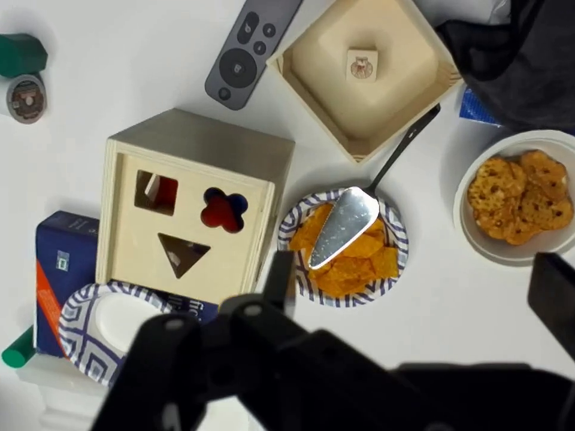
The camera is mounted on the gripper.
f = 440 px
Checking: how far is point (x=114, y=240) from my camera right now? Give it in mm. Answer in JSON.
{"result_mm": 410}
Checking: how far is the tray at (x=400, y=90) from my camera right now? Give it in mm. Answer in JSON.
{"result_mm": 453}
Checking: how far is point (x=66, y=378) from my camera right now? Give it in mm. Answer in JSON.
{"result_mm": 594}
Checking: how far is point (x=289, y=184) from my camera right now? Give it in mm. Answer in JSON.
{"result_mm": 510}
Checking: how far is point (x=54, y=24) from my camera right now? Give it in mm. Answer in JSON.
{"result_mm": 474}
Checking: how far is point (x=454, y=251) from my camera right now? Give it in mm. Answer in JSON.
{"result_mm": 518}
